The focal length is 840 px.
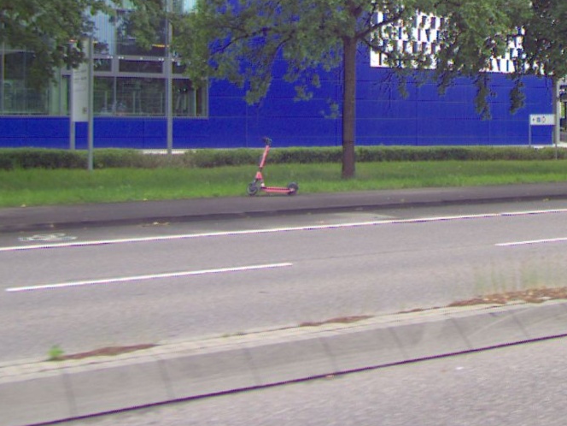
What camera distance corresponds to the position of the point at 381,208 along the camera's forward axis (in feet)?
49.4

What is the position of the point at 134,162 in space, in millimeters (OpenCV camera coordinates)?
(-4778, -1617, 27321)

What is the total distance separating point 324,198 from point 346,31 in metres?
8.60

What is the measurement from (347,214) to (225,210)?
7.91 feet

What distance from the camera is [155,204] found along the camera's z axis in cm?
1545

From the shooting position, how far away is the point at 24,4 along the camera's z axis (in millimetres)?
23408

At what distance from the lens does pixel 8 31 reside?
20291 millimetres

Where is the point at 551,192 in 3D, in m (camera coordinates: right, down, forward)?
(5.90, -0.45, 18.35)

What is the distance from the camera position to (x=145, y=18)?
1996cm

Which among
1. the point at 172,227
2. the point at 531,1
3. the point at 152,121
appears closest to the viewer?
the point at 172,227

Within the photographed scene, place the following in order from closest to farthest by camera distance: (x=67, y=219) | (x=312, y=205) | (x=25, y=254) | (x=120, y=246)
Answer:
(x=25, y=254) < (x=120, y=246) < (x=67, y=219) < (x=312, y=205)

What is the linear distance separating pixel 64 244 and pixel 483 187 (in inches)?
407

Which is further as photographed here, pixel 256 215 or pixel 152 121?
pixel 152 121

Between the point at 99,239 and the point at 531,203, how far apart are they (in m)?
8.40

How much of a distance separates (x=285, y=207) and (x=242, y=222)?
111 inches

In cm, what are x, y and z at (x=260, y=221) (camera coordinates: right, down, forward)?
(-37, 11, 1345)

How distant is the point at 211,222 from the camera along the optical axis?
43.8 ft

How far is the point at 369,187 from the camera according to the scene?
18.3 meters

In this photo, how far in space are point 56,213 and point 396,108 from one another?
38042mm

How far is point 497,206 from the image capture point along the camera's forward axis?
15.4 meters

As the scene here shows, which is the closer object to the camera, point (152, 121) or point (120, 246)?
point (120, 246)

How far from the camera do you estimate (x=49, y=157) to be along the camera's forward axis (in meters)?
26.9

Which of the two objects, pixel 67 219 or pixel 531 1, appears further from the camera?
pixel 531 1
